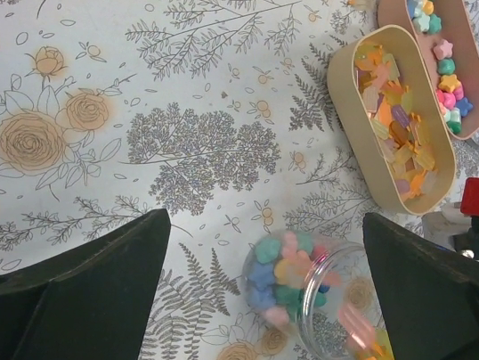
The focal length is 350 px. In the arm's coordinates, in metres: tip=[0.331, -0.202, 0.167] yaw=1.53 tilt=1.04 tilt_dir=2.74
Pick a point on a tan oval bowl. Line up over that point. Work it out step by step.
Tan oval bowl: at (450, 5)
Spot straight below the gripper: (171, 210)
Error right in the image: about 0.302 m
Error up in the image: about 0.234 m
Image right, in the arm's axes = (cos(yaw), sin(yaw)) = (cos(1.53), sin(1.53)) = (0.041, 0.999)
Image up, in the arm's axes = (-sin(yaw), cos(yaw)) = (-0.999, 0.041)
Move = error right * image right + error up * image up = 0.302 * (0.041, 0.999) + 0.234 * (-0.999, 0.041) = (-0.221, 0.311) m
Goal = tip + move = (0.331, -0.202) + (-0.221, 0.311) = (0.110, 0.109) m
Length of the move = sqrt((-0.221)^2 + 0.311^2) = 0.382 m
Already lined up (within 0.02 m)? 0.382 >= 0.02, so no
